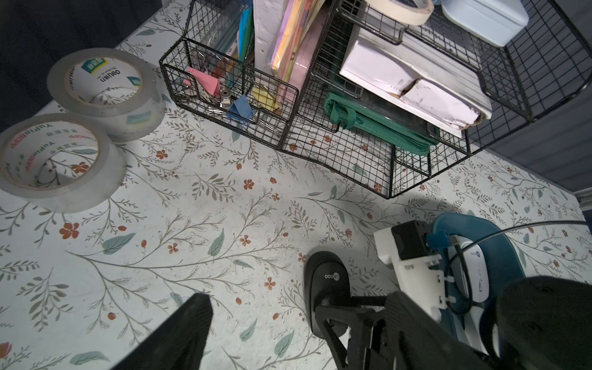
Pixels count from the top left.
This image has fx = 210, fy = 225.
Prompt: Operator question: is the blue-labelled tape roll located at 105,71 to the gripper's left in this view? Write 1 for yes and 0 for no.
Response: 1

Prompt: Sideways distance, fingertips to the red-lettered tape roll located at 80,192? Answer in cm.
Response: left 23.2

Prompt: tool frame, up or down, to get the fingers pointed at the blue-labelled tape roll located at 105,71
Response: up

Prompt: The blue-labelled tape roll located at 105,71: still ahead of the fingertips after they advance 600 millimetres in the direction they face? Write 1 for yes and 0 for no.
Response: 0

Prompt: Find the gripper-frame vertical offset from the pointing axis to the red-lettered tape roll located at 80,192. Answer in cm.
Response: down 2.1

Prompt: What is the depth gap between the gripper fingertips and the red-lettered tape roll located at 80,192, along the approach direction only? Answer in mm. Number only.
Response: 134

